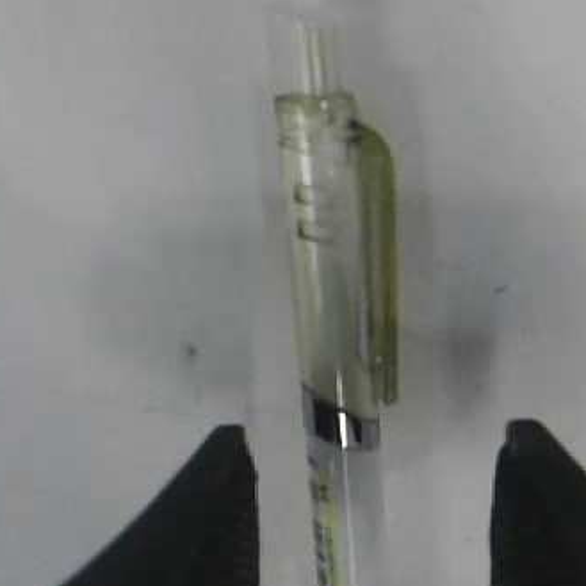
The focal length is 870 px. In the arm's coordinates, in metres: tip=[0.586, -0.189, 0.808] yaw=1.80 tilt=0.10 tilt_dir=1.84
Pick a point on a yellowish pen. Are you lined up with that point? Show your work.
Yellowish pen: at (337, 406)
Where the gripper would land: (363, 414)
Offset right in the image ≈ -0.004 m
Offset up in the image ≈ 0.002 m
Image right, in the arm's axes = (cos(yaw), sin(yaw)) = (cos(1.80), sin(1.80)) = (-0.227, 0.974)
Image up, in the arm's axes = (-sin(yaw), cos(yaw)) = (-0.974, -0.227)
Move = offset right × image right + offset up × image up = -0.004 × (-0.227, 0.974) + 0.002 × (-0.974, -0.227) = (-0.001, -0.004) m
Target = tip + move = (0.586, -0.189) + (-0.001, -0.004) = (0.585, -0.193) m
Length of the move = √((-0.001)² + (-0.004)²) = 0.004 m
Lined up (within 0.02 m)? 0.004 < 0.02, so yes
